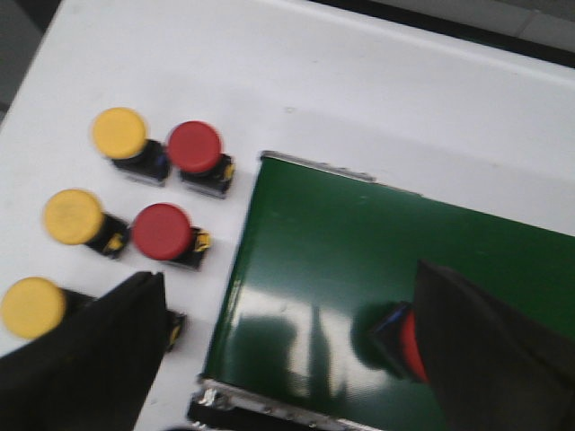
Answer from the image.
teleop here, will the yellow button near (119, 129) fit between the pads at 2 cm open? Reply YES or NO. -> NO
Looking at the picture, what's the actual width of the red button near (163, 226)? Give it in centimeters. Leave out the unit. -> 3.8
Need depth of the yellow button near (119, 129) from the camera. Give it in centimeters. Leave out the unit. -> 29.8
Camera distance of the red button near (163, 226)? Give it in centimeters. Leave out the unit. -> 27.9
